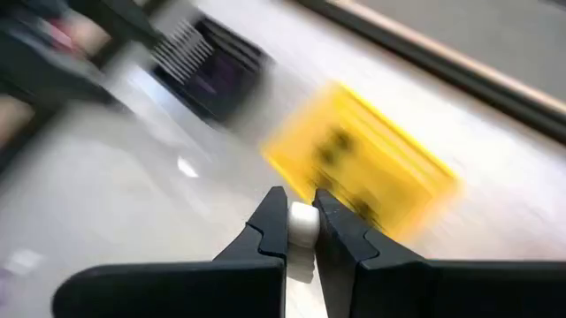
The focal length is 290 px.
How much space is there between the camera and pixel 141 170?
415 millimetres

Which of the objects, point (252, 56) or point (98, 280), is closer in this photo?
point (98, 280)

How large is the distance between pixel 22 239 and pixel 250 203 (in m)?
0.370

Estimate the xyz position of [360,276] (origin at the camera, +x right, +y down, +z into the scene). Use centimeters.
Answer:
(1.7, 2.5, 6.1)

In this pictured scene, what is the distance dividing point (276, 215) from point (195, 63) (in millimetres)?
413

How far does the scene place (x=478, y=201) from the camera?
288 millimetres

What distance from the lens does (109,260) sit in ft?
1.254

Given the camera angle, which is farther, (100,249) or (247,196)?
(100,249)

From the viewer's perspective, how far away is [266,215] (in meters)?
0.083

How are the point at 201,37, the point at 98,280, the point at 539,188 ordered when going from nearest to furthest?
the point at 98,280 < the point at 539,188 < the point at 201,37

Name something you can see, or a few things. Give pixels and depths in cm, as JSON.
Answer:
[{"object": "small white trinket", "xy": [303, 223], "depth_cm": 8.8}, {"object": "yellow basket", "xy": [363, 168], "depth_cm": 32.5}]

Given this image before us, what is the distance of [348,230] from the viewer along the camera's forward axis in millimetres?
75

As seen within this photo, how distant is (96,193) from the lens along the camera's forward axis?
1.390 feet

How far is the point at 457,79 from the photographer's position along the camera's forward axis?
1.058 ft

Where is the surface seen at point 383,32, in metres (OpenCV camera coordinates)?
(0.130, -0.160, 0.366)

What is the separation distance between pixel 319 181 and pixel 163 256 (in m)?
0.217

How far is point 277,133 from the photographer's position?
1.228 ft

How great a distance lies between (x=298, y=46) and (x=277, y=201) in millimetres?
361
